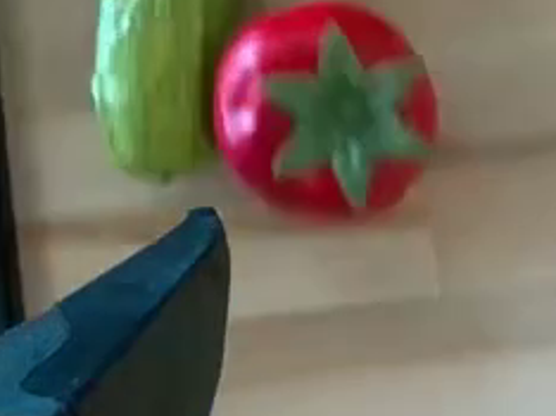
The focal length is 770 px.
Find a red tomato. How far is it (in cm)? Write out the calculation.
Pixel: (324, 105)
Opposite edges: (215, 108), (436, 108)
Span in pixels = 436 - 215 = 221 px
Physical span ≈ 6.6 cm
Distance = focal length * physical span / span in pixels = 770 * 6.6 / 221 = 23.0 cm
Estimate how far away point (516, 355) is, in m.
0.264
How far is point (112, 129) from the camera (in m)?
0.243
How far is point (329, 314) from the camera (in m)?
0.270
